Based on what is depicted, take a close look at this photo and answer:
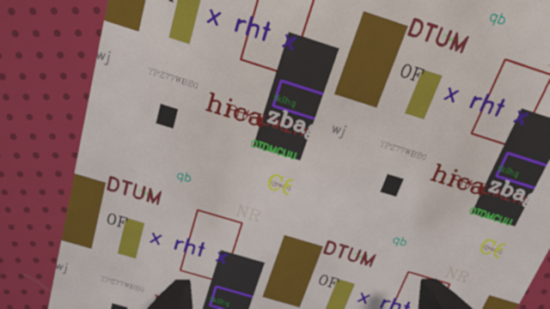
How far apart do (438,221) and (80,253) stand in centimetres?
16.2

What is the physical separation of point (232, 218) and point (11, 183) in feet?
0.320

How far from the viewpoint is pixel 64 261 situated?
19.6cm

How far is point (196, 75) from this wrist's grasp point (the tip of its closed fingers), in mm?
97

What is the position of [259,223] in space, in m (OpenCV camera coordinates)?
(-0.007, 0.031, 0.190)

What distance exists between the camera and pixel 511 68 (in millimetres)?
170

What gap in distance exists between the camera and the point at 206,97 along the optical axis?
0.175 meters

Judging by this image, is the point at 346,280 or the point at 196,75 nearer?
the point at 196,75

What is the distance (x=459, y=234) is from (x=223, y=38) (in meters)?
0.133

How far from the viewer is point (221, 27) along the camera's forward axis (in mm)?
167

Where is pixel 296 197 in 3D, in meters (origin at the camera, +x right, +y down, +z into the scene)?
(0.010, 0.019, 0.186)

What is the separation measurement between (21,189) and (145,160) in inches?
2.27

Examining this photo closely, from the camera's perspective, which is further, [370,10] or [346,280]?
[346,280]

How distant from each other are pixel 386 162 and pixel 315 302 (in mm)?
74

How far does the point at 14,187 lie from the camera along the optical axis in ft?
0.613

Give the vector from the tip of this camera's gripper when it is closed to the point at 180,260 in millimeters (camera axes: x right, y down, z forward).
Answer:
(-55, -6, 31)

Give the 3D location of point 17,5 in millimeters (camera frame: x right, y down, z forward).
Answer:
(-100, -58, 166)

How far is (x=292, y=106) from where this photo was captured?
0.574ft

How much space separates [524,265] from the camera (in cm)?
19.3

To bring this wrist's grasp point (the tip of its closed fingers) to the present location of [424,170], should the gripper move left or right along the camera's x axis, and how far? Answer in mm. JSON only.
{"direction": "right", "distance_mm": 52}

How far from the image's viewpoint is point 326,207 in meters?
0.187

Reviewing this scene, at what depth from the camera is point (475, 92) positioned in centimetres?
17.2

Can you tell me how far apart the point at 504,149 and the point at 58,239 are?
7.84 inches
